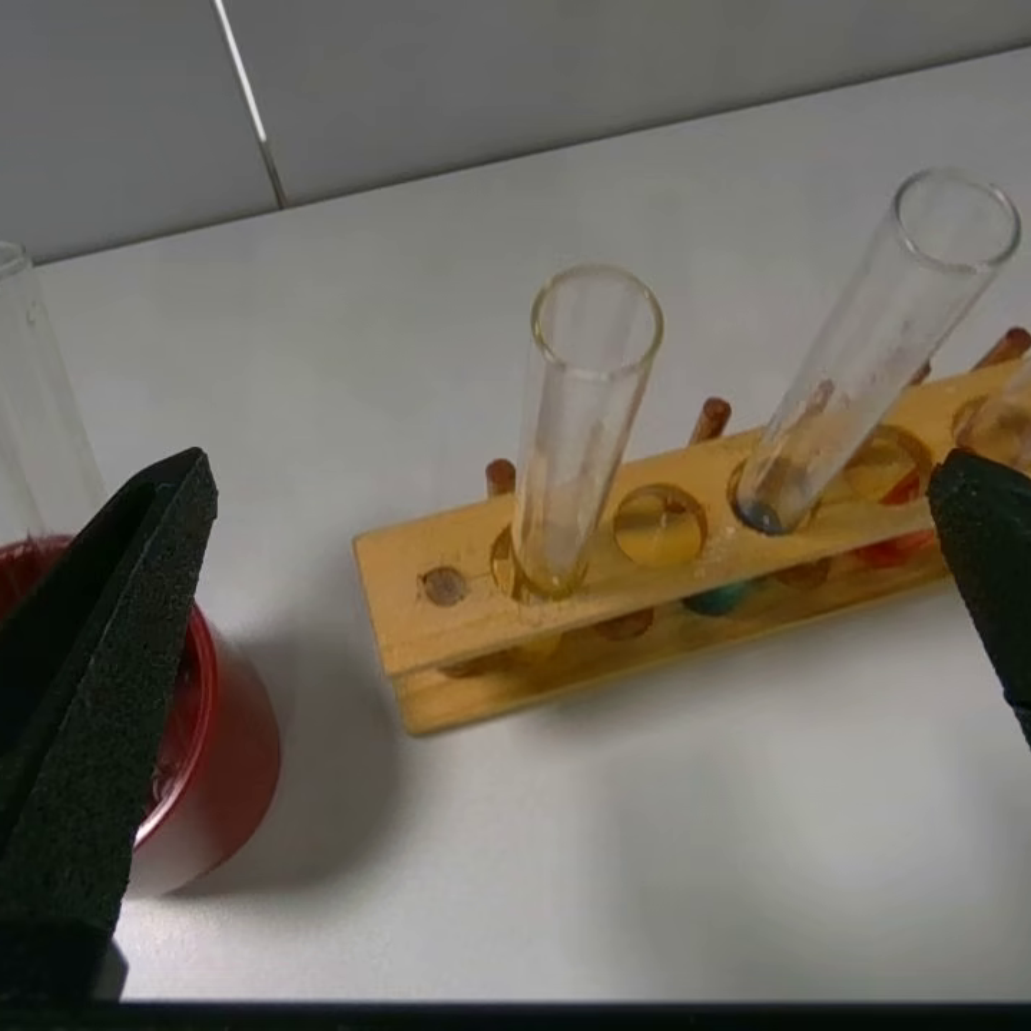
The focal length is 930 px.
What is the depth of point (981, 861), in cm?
27.0
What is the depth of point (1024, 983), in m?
0.257
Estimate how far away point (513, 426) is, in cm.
33.2
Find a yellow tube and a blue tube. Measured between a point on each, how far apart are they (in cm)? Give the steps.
Yellow tube: at (587, 415), depth ≈ 14.5 cm
Blue tube: at (857, 358), depth ≈ 15.2 cm
Gap across the image ≈ 4.6 cm
Depth gap = 15.2 − 14.5 = 0.7 cm
Straight-line distance = √(gap across the image² + depth gap²) = √(4.6² + 0.7²) = 4.7 cm
